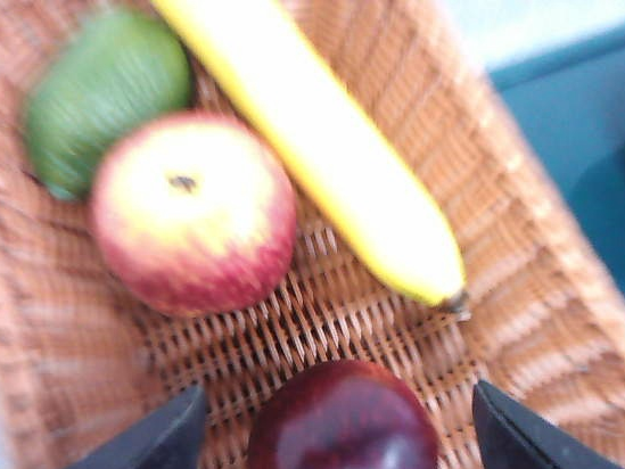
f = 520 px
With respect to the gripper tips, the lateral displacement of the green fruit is 0.09 m left.
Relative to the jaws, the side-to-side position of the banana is 0.01 m left.
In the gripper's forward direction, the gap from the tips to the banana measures 0.10 m.
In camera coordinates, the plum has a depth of 0.15 m.
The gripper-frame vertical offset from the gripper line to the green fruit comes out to 0.07 m up.
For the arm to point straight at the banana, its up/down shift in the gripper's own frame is 0.05 m up.
